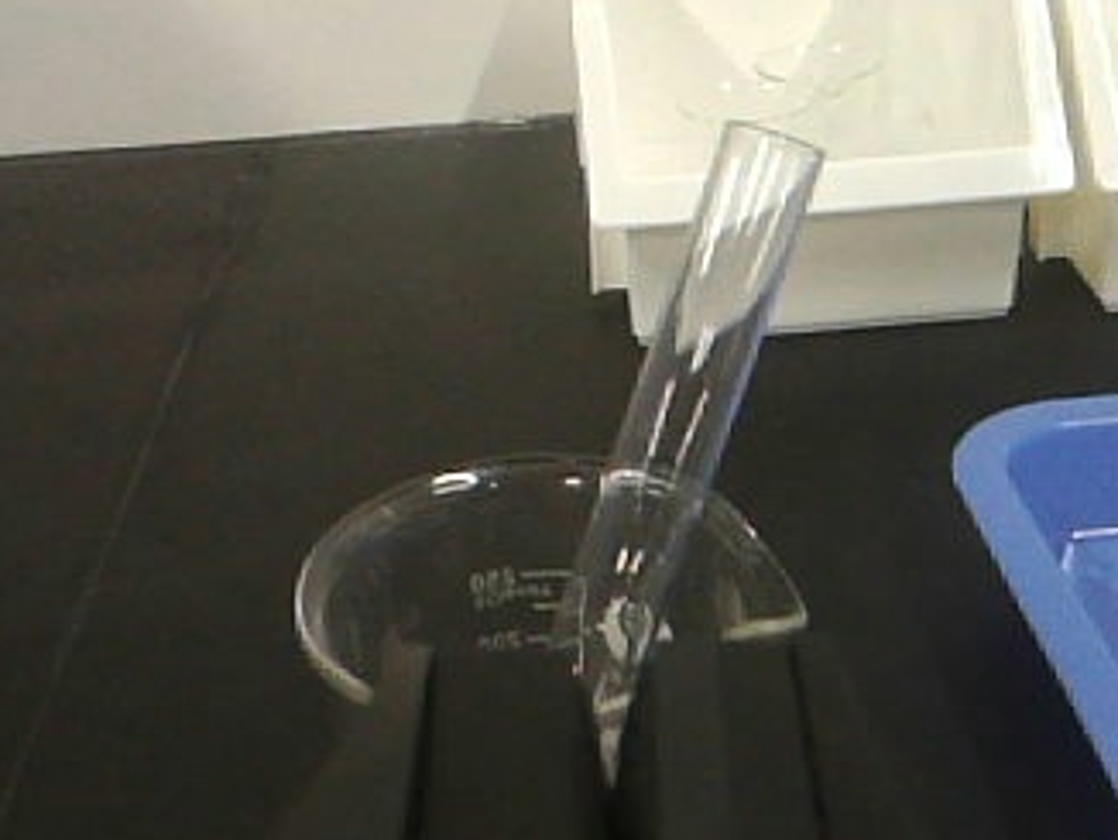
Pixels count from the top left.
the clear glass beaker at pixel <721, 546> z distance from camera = 28.2 centimeters
